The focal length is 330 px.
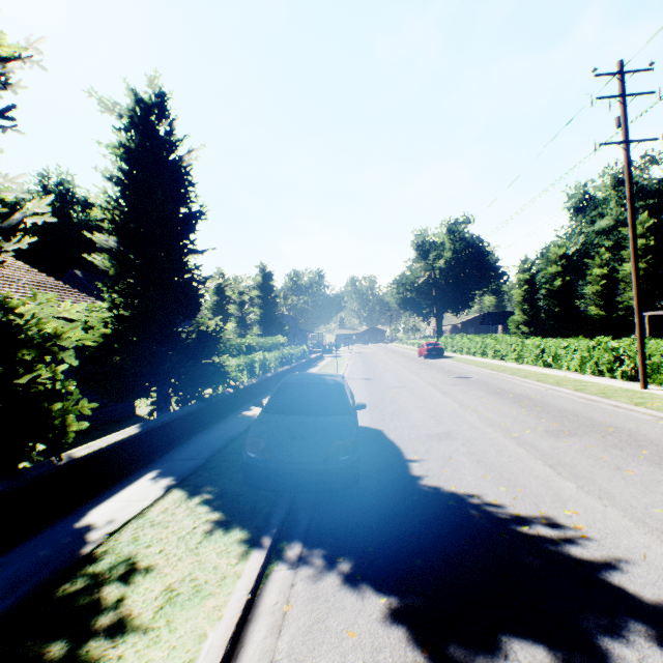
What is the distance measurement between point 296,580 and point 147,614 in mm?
1360

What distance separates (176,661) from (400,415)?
834 centimetres

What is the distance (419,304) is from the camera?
64688 mm

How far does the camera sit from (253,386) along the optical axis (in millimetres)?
14242

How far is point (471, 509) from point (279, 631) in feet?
9.74

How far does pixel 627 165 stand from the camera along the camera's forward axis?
39.3 ft

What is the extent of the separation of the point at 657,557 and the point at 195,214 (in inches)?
463

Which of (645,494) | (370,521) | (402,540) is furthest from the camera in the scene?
(645,494)

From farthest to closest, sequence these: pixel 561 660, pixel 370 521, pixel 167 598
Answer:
pixel 370 521
pixel 167 598
pixel 561 660

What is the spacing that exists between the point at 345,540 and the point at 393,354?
4017 cm

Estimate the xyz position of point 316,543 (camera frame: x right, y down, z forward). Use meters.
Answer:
(-0.18, 2.57, 4.03)

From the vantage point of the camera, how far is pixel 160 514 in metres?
4.69

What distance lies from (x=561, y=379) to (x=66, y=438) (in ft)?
57.2

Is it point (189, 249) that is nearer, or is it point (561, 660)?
point (561, 660)

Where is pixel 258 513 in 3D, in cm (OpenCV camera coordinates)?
(-101, 251, 458)

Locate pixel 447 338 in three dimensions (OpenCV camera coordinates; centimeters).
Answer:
(1520, 89, 4362)

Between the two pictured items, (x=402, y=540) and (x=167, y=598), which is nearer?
(x=167, y=598)

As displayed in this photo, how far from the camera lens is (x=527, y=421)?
29.0 ft

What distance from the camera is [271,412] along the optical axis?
6023 mm

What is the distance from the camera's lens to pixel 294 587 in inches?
131

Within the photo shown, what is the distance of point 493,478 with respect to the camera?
5.52 metres

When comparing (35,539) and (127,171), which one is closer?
(35,539)

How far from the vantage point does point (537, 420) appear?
29.2ft
